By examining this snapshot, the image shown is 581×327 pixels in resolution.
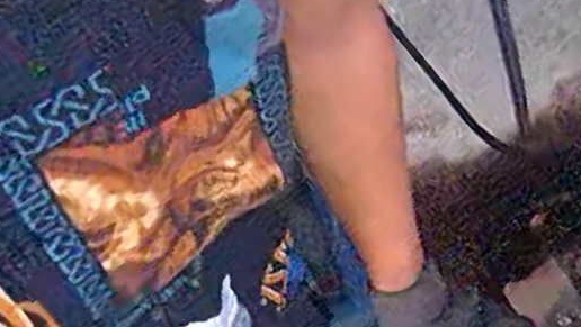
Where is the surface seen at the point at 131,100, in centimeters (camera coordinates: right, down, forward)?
(-5.5, -2.2, 27.5)

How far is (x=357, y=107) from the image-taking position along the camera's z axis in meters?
0.458

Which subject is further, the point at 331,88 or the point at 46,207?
the point at 331,88

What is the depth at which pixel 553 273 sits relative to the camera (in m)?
0.833

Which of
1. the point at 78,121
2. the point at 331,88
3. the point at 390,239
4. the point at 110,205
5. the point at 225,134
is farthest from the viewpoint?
the point at 390,239

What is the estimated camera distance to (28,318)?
1.085ft

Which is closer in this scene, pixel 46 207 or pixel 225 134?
pixel 46 207

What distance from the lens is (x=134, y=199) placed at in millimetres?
308

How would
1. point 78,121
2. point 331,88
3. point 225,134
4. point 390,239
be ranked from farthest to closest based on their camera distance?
point 390,239
point 331,88
point 225,134
point 78,121

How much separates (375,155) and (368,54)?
0.072 meters

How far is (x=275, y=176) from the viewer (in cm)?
38.0

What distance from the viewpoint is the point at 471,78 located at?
0.980 metres

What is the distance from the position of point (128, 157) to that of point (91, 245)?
4.7cm

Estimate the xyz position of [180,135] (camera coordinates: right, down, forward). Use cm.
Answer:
(-4.4, -1.1, 31.8)

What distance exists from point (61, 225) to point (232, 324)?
0.211m

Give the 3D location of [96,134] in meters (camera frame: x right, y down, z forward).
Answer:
(-0.068, -0.010, 0.276)

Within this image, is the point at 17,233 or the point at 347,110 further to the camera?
the point at 347,110

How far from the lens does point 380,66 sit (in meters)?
0.447

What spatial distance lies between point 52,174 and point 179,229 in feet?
0.296

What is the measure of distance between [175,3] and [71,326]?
0.530 ft

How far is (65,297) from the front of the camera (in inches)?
12.89

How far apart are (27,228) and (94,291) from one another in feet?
0.185

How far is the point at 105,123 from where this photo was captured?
0.275 metres
